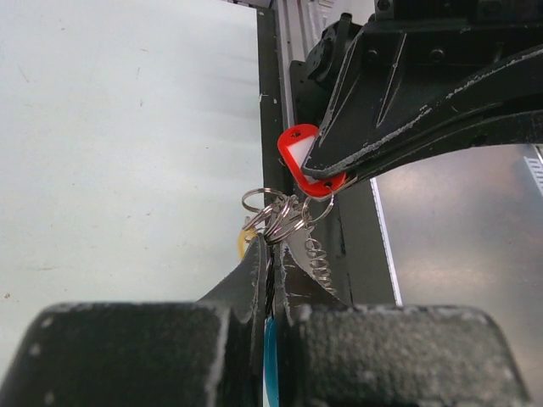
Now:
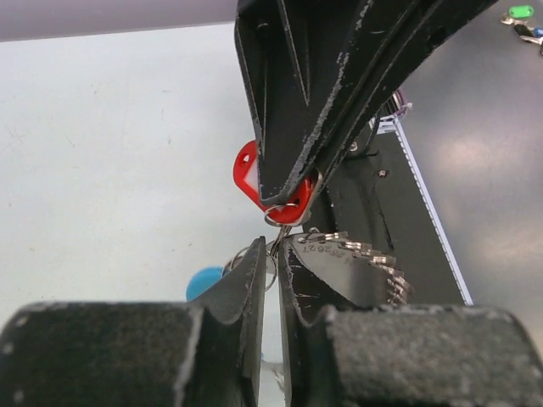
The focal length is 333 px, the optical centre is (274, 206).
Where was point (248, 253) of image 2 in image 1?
on the gripper
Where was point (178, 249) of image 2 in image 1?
[135, 217]
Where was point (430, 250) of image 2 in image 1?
[376, 261]
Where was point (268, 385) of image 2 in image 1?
hidden
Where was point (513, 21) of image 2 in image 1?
hidden
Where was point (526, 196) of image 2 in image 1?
[459, 228]
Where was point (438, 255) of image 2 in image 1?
[382, 266]
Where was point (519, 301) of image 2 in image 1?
hidden
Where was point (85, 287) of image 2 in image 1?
[19, 239]
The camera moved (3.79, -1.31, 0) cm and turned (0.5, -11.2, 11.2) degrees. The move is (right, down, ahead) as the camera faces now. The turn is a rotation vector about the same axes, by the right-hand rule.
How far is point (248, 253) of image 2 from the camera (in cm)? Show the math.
Same point in image 1: it moves with the camera, so can't triangulate
Depth ≈ 12.4 cm
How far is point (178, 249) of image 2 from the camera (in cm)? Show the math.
Same point in image 1: (135, 217)
Lens distortion: small
Without the rotation = (135, 217) rotated by (-0.5, 11.2, -11.2) degrees = (211, 238)
Disparity in x = 211 - 178 = 33 px
Pixels from centre = 211 - 274 = -63 px
Depth = (focal length * move right - pixels from centre * move ahead) / disparity = (333 * 3.79 - (-63) * 0) / 33 = (1262.07 - 0) / 33 = 1262.07 / 33 = 38.2 cm
